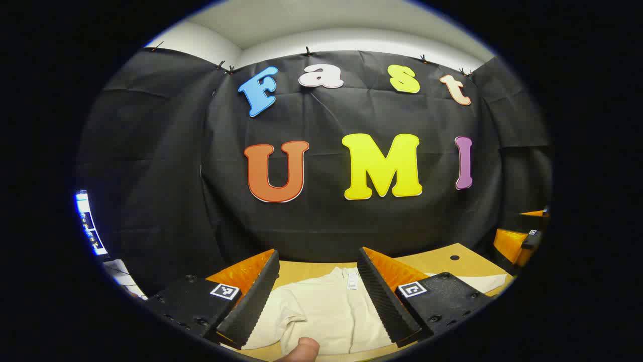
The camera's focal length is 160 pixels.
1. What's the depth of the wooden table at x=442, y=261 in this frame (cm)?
48.9 centimetres
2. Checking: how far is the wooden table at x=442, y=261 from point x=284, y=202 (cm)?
79.5 centimetres
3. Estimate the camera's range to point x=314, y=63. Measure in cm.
65.6 centimetres
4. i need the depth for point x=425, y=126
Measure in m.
0.583 metres
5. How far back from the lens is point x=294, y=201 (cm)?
67.2 centimetres
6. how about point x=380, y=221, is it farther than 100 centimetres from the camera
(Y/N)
N
